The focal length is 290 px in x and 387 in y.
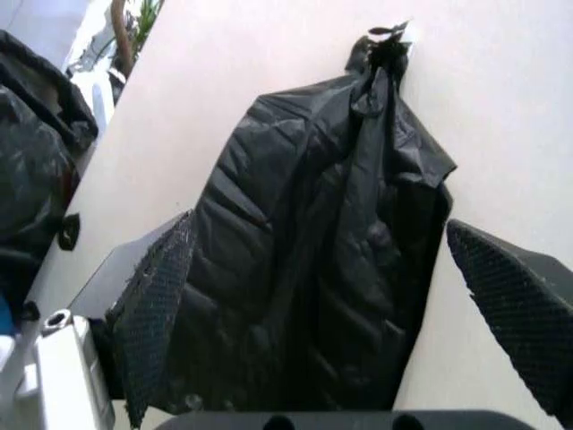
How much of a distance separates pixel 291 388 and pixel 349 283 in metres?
0.126

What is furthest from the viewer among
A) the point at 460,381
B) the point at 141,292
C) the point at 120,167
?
the point at 120,167

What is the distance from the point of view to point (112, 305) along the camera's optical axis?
0.071m

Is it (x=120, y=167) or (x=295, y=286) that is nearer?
(x=295, y=286)

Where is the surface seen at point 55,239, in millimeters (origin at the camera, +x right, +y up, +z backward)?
(-492, -35, -623)

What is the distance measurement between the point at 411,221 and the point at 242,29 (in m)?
0.442

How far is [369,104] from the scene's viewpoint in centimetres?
40.6

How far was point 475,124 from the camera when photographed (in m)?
0.386

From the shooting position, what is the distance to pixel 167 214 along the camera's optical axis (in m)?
0.538

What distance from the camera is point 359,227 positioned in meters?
0.367

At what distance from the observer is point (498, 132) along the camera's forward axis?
14.73 inches

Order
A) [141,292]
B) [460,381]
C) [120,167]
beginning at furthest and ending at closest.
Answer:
[120,167] > [460,381] > [141,292]

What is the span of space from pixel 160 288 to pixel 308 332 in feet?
1.033

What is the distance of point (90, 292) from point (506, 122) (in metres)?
0.463

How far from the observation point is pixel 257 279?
393mm

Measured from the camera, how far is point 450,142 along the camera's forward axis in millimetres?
392

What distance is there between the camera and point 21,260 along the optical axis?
22.80 inches

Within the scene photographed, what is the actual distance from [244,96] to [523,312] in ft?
1.677

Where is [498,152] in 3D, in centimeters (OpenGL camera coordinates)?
(27.3, 6.2, -36.9)

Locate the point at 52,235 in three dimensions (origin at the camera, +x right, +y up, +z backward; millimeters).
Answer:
(-495, -28, -618)

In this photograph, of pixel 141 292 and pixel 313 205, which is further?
pixel 313 205

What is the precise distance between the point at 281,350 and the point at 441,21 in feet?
1.416

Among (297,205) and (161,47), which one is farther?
(161,47)
